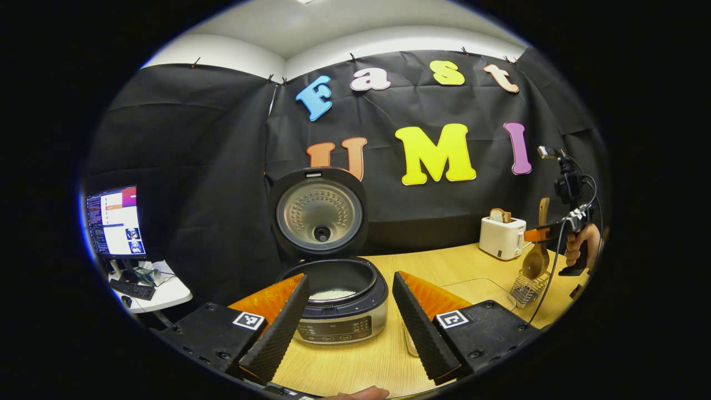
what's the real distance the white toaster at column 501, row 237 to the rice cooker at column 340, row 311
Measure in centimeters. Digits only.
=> 61.5
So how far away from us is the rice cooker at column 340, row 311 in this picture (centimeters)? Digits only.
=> 20.3
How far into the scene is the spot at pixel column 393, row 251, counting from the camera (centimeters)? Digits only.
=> 78.5
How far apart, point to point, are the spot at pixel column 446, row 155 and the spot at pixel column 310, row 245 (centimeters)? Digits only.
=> 66.4
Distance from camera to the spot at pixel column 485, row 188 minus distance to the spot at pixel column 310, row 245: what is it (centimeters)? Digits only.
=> 21.4
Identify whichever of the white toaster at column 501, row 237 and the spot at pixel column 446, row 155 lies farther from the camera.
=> spot at pixel column 446, row 155
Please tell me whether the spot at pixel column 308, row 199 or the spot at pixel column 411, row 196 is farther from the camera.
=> spot at pixel column 411, row 196
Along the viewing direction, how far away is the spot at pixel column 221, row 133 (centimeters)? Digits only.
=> 66.8
